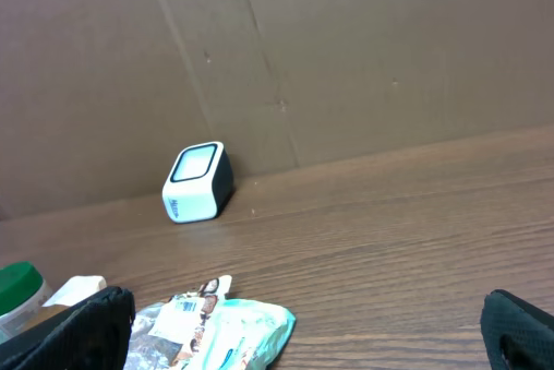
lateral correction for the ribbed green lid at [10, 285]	Left.
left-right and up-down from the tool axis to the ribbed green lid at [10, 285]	Left by 315 mm and down by 181 mm.
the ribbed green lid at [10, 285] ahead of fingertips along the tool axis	208 mm.
